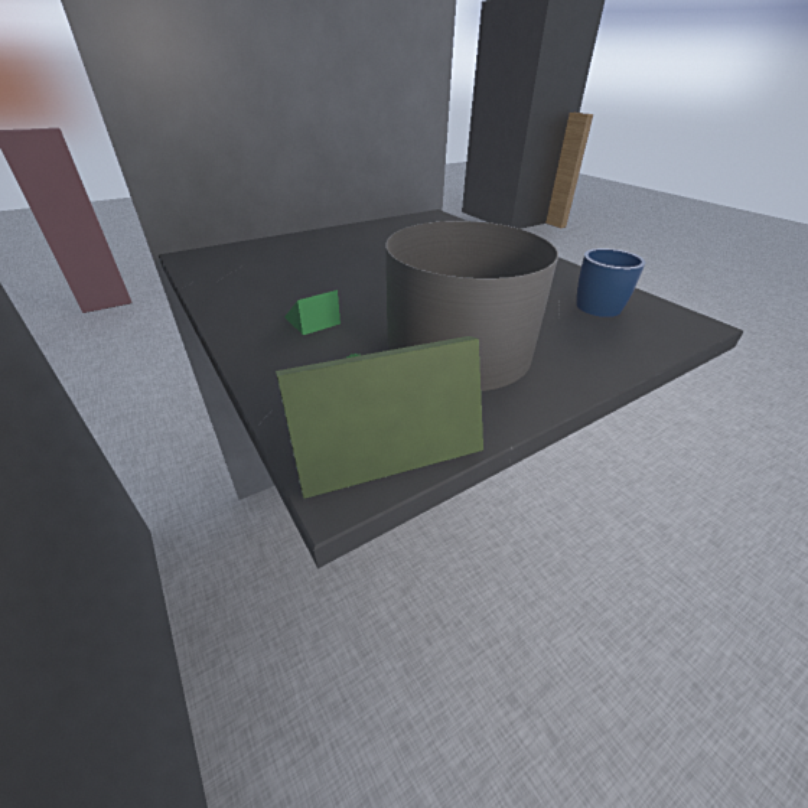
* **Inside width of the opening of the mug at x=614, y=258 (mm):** 71
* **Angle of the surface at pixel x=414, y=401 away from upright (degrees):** 20
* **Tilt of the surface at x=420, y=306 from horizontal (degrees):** 90
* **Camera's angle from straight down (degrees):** 51
